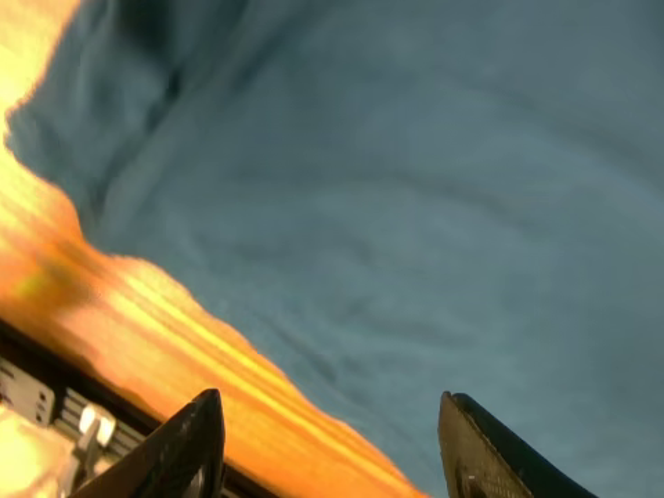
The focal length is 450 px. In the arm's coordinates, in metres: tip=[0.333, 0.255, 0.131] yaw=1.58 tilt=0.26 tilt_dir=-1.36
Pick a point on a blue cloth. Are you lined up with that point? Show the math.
Blue cloth: pixel (454, 188)
Going straight down, the gripper lands at: (418, 189)
Offset right in the picture ≈ 0.017 m
Offset up in the picture ≈ 0.002 m
Picture right, in the arm's axes = (cos(yaw), sin(yaw)) = (cos(1.58), sin(1.58)) = (-0.009, 1.000)
Picture up, in the arm's axes = (-sin(yaw), cos(yaw)) = (-1.000, -0.009)
Move = offset right × picture right + offset up × picture up = 0.017 × (-0.009, 1.000) + 0.002 × (-1.000, -0.009) = (-0.002, 0.017) m
New position = tip + move = (0.333, 0.255) + (-0.002, 0.017) = (0.331, 0.272) m
Length of the move = √((-0.002)² + 0.017²) = 0.017 m
Lined up (within 0.02 m)? 0.017 < 0.02, so yes
